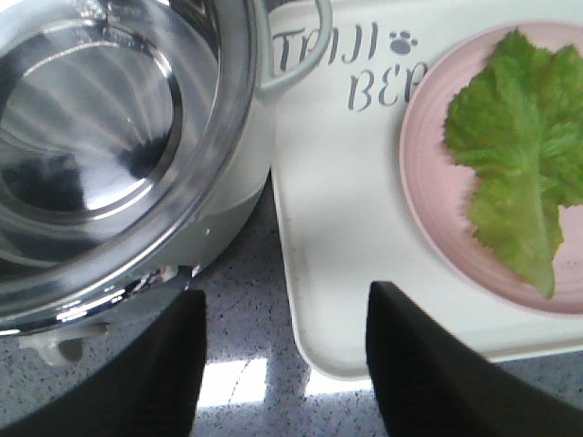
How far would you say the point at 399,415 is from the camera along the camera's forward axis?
0.098 metres

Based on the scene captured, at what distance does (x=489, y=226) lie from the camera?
0.969ft

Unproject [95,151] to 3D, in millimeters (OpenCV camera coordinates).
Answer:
(-130, -45, 308)

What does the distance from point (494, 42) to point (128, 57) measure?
0.797 ft

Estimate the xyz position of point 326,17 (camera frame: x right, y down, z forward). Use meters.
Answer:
(0.016, -0.094, 0.214)

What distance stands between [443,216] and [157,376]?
27.0cm

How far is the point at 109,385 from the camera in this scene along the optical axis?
0.074 m

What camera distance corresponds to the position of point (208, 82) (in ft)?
0.904

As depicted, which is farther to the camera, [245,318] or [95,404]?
[245,318]

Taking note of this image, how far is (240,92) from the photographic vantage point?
0.200 metres

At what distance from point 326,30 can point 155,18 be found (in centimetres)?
12.7

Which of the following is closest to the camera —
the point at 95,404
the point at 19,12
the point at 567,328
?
the point at 95,404

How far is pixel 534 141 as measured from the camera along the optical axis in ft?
0.985

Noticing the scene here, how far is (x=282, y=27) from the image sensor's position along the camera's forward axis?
13.30 inches

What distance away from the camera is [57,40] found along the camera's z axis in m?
0.291

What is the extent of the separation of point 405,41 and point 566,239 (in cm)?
17.5

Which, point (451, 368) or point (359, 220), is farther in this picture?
point (359, 220)

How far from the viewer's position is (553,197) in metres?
0.303

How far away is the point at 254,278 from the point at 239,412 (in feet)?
0.274

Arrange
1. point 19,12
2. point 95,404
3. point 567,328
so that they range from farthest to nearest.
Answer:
point 567,328
point 19,12
point 95,404

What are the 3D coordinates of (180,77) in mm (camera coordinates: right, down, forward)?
(-69, -89, 289)

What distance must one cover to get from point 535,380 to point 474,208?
11.4 cm

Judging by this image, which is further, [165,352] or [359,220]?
[359,220]
